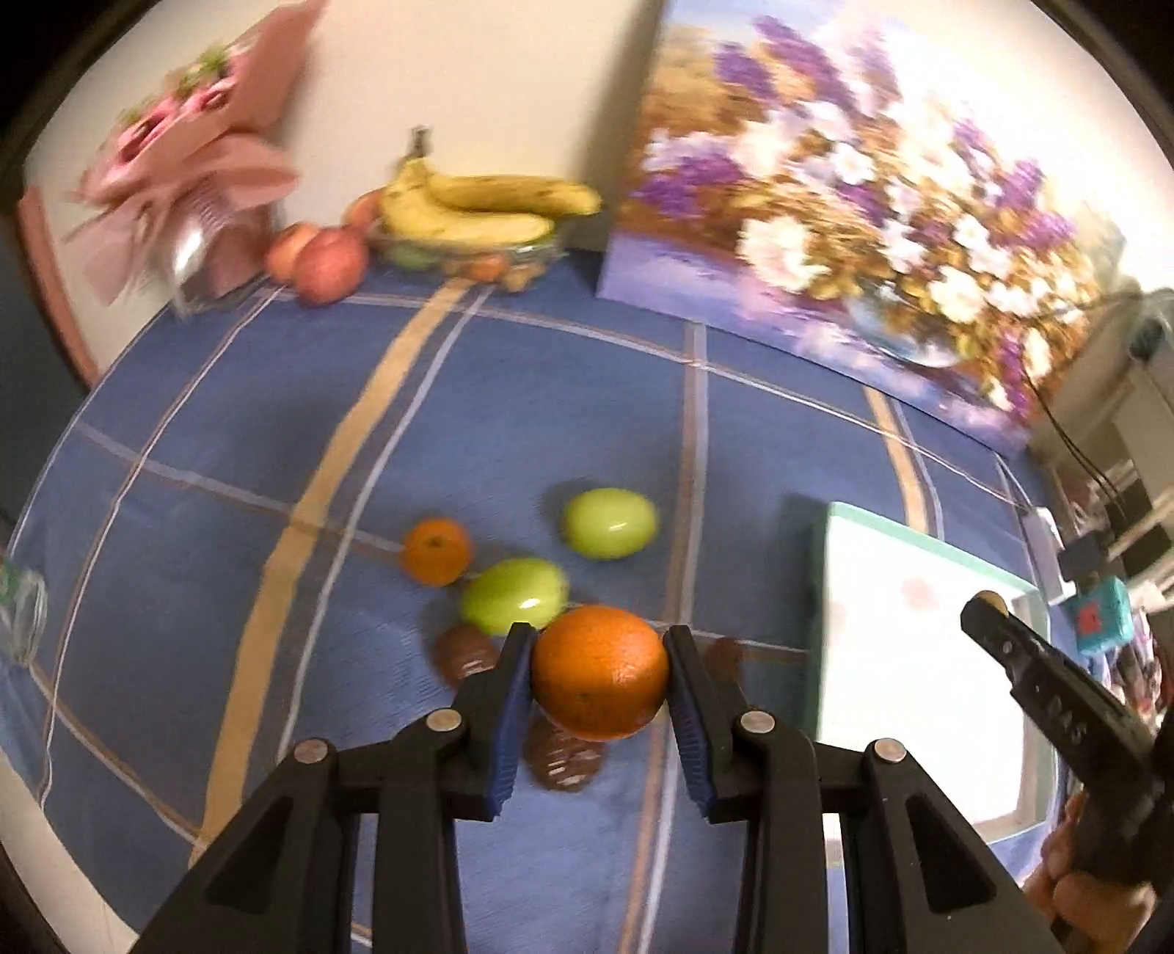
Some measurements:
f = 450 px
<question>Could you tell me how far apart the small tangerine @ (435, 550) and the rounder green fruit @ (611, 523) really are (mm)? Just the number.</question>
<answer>91</answer>
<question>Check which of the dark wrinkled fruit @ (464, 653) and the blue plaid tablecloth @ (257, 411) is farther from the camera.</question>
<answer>blue plaid tablecloth</answer>
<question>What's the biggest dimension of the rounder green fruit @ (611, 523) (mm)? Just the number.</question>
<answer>55</answer>
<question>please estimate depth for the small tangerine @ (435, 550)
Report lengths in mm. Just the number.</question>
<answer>213</answer>
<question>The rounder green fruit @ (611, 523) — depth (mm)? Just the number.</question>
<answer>231</answer>
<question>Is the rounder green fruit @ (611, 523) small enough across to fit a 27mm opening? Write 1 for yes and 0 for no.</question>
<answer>0</answer>
